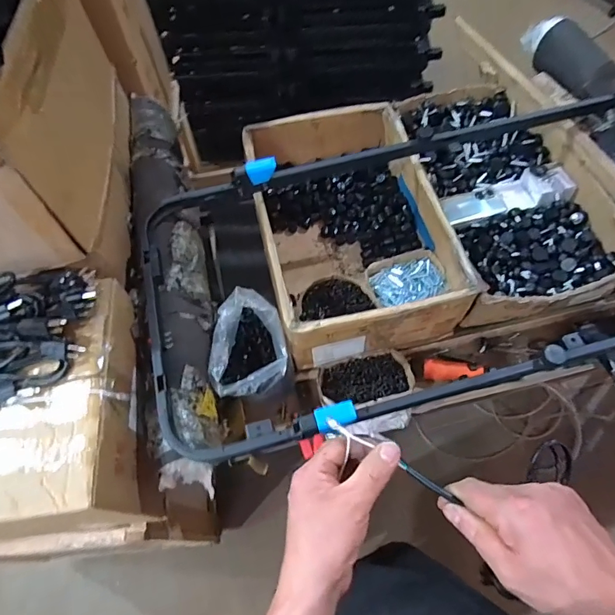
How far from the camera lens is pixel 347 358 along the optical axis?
0.846 meters

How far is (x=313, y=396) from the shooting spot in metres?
0.881

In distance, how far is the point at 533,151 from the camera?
3.305ft

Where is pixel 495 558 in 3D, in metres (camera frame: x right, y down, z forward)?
(0.151, 0.201, 0.347)

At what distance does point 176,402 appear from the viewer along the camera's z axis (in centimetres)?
65.7

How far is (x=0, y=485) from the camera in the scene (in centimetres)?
55.3

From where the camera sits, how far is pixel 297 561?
0.345m

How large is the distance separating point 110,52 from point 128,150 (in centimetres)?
21.0

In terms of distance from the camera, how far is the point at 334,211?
40.02 inches

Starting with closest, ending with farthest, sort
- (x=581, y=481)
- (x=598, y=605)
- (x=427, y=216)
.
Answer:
(x=598, y=605)
(x=427, y=216)
(x=581, y=481)

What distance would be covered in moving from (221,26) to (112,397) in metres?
1.885

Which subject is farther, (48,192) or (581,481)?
(581,481)

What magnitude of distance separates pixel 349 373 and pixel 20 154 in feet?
2.034

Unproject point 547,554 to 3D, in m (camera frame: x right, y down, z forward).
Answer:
(0.176, 0.181, 0.318)

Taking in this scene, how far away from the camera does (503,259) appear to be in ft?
2.964

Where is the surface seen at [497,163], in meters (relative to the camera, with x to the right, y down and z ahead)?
(0.449, -0.340, 1.025)

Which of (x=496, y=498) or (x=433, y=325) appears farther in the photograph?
(x=433, y=325)

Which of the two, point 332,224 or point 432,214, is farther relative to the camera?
point 332,224

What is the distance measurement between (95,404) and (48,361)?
105mm

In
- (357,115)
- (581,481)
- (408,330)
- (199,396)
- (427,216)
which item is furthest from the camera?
(581,481)

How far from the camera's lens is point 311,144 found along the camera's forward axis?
1.026 meters

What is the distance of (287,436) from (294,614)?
27.9cm

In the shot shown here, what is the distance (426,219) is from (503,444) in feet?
2.770
